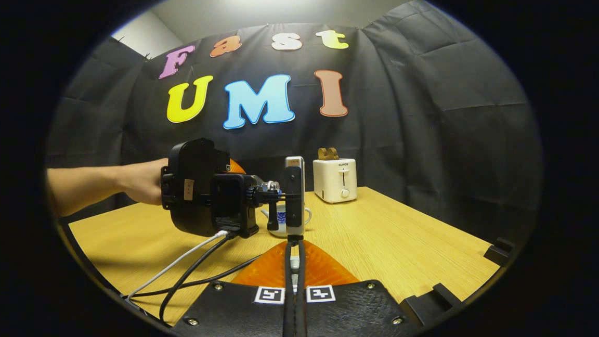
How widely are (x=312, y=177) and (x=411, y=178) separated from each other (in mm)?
473

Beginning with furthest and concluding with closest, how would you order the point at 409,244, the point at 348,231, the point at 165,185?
the point at 348,231, the point at 409,244, the point at 165,185

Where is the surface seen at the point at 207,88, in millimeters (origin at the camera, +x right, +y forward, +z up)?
(-499, 704, 500)

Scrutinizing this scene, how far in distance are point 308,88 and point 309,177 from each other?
0.516 meters

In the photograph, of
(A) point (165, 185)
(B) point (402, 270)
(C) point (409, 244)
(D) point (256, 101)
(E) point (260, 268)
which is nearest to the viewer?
(E) point (260, 268)

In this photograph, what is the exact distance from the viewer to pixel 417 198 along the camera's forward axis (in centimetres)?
59.0

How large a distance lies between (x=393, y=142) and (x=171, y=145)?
1151 millimetres

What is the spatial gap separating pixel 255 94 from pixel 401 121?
737 mm

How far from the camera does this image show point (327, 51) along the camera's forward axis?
0.754 meters

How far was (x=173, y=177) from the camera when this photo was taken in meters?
0.131

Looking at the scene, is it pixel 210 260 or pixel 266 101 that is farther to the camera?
pixel 266 101

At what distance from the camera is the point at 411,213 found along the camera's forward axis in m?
0.373

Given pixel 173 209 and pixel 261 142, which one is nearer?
pixel 173 209

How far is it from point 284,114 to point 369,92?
496 mm

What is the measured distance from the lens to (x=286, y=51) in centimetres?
73.7

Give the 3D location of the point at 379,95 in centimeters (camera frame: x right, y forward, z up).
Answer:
(42.9, 72.6, 43.6)

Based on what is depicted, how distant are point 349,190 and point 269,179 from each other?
0.383 m

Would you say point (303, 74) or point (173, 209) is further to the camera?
point (303, 74)

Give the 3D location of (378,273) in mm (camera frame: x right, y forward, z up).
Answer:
(118, 176, -173)

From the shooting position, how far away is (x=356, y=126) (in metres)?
0.790

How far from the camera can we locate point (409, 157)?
639mm

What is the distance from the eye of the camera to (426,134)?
55.4 cm

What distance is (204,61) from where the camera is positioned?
0.692 metres
